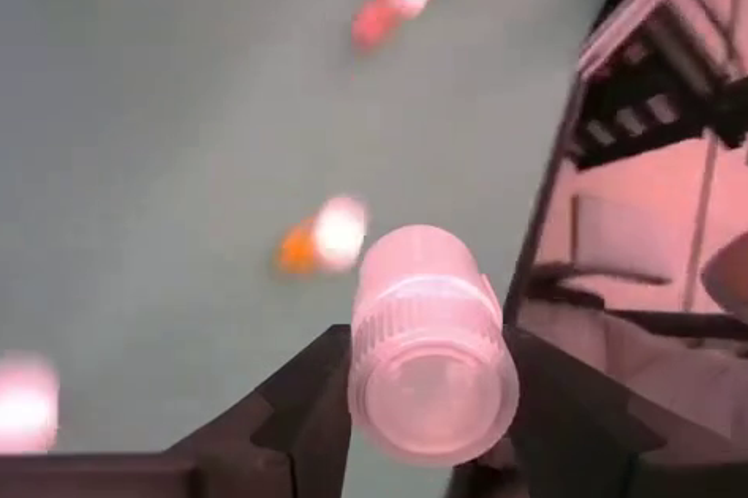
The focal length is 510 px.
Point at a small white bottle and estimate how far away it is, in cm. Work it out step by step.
Pixel: (423, 358)
Endpoints: (351, 345), (505, 345)
Apparent size = 505 - 351 = 154 px
True size: about 2.8 cm
Distance = focal length * true size / apparent size = 510 * 2.8 / 154 = 9.3 cm
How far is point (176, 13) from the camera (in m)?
0.29
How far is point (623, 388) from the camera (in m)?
0.08
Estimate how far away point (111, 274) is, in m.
0.25
